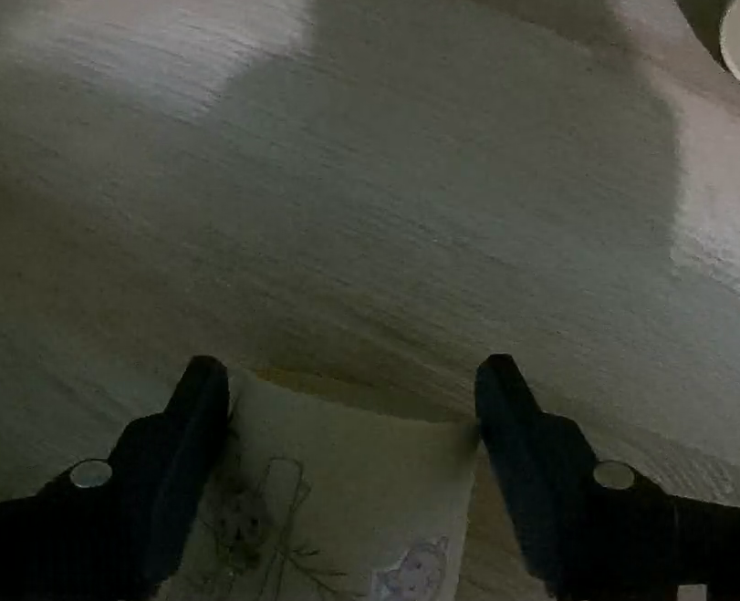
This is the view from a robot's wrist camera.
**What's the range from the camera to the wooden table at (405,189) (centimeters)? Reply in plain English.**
From the viewpoint of this photo, the wooden table at (405,189) is 15.9 cm away.

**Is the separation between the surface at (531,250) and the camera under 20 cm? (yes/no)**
yes

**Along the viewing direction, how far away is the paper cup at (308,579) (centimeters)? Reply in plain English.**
The paper cup at (308,579) lies at roughly 9.2 cm from the camera.

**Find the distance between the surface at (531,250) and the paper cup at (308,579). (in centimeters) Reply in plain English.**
A string stretched from the surface at (531,250) to the paper cup at (308,579) would measure 10.4 cm.

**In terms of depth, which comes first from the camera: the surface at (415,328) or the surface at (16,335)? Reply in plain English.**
Looking at the surface at (415,328) and the surface at (16,335), what sits nearer the lens is the surface at (415,328).

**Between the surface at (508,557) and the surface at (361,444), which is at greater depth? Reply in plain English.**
Of the two, the surface at (508,557) and the surface at (361,444), the farther is the surface at (508,557).

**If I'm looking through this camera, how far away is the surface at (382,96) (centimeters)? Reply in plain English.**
The camera's distance to the surface at (382,96) comes out to 16.0 cm.

